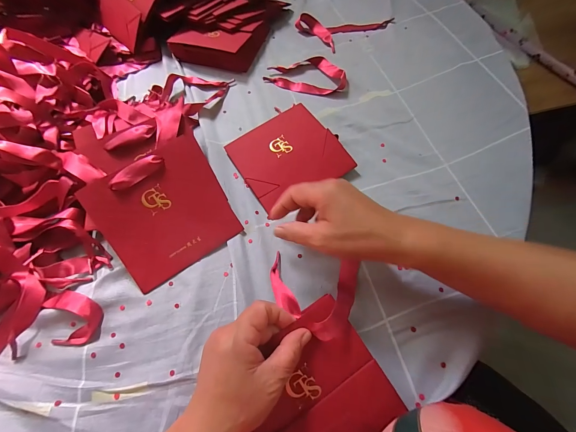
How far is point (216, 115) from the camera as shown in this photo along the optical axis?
42.7 centimetres

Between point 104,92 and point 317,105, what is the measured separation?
14.17 inches

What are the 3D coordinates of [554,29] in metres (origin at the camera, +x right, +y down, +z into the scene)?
(1.133, -0.794, 1.137)

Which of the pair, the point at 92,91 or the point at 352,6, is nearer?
the point at 92,91

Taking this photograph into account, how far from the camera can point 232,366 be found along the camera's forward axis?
0.642ft

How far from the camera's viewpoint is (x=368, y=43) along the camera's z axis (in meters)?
0.50

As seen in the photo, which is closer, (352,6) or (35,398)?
(35,398)

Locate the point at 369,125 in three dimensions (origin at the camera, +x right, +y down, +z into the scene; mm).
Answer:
(125, -140, 408)

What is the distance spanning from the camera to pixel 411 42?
505 millimetres

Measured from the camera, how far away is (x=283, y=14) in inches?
21.65

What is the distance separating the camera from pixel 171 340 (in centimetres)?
28.3

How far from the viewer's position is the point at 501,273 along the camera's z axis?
0.717 ft

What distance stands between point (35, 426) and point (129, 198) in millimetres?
240

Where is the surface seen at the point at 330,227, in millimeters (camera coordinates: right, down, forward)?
(37, 10, 237)

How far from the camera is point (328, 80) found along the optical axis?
1.472 ft

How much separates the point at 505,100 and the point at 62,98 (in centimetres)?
68.8

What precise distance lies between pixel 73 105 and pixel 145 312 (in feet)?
1.09

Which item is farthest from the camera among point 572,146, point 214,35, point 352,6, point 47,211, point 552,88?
point 572,146

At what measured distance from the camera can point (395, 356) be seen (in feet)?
0.91

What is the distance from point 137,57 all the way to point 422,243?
23.29 inches

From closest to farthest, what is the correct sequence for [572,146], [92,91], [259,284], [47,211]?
[259,284] < [47,211] < [92,91] < [572,146]

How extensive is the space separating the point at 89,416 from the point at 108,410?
0.02 m
